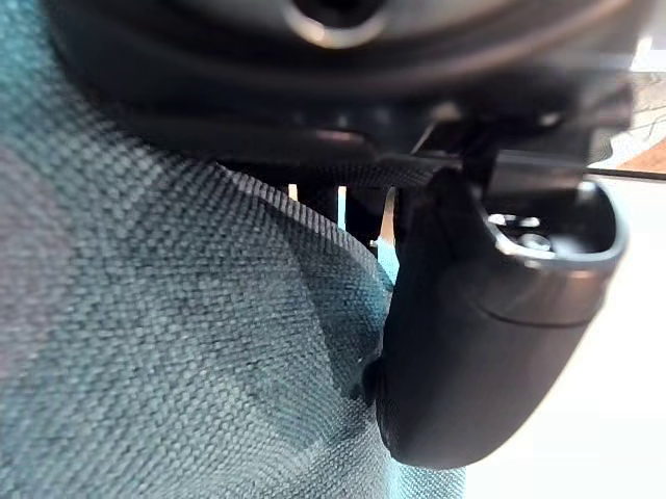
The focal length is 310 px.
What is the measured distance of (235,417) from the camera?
0.063 meters

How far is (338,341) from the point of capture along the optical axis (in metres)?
0.076

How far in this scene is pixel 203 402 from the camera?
0.058 metres

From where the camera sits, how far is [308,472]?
0.258ft

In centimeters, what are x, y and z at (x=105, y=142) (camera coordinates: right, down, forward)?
(-3.9, -2.0, 5.0)

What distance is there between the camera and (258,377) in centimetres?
6.5

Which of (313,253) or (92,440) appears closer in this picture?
(92,440)

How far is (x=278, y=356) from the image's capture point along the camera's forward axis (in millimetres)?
67

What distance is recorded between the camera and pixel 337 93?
1.80 inches

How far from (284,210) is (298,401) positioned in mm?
44

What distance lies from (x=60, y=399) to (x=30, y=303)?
0.015m

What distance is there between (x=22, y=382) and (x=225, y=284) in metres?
0.031

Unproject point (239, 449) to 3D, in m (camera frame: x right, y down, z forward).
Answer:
(-0.022, 0.038, 0.065)

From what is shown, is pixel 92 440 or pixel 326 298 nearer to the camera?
pixel 92 440

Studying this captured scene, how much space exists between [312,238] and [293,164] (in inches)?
0.66

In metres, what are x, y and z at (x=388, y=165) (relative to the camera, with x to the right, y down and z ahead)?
(0.008, -0.020, 0.062)

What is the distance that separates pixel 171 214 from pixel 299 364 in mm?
40

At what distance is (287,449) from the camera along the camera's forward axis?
0.072m

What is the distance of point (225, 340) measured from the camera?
61 mm
